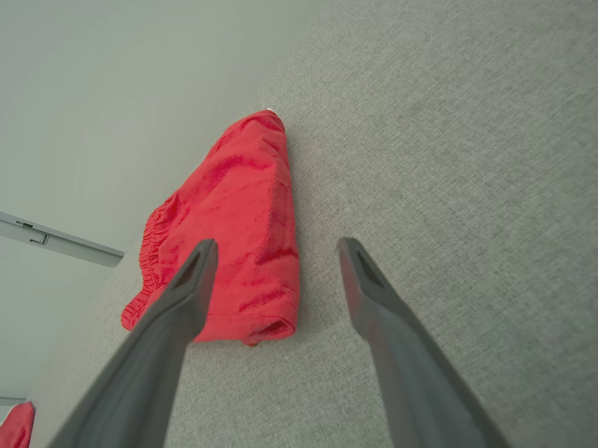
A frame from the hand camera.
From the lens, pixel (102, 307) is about 38.4 centimetres away.
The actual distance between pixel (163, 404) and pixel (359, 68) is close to 23.8 centimetres.
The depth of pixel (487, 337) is 12.1 centimetres.
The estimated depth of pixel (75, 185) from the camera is 61.6 centimetres.
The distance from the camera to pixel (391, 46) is 21.6 centimetres.
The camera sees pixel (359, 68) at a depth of 22.9 centimetres.
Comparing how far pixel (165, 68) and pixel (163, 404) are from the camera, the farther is pixel (165, 68).
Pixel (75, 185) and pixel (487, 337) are 75.7 centimetres apart.
